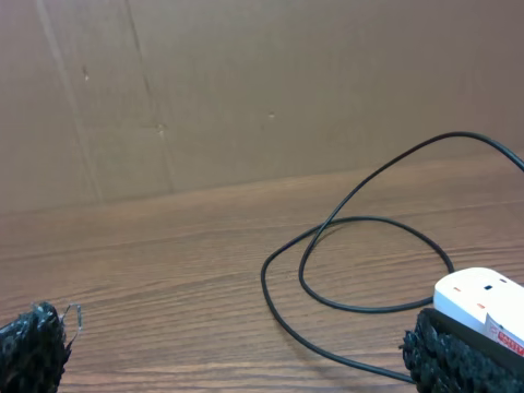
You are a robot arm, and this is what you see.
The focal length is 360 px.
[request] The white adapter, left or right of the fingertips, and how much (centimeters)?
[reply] Right 18.6 cm.
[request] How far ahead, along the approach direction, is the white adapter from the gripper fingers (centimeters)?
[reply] 11.9 cm.
